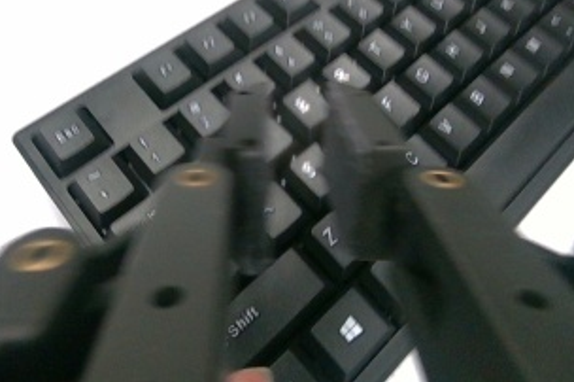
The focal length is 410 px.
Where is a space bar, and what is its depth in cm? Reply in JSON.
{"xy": [505, 167], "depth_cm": 13.4}
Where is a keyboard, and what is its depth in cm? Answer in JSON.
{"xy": [493, 27], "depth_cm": 15.8}
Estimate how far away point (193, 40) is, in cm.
14.5
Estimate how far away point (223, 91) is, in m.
0.141
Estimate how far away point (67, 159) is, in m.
0.123
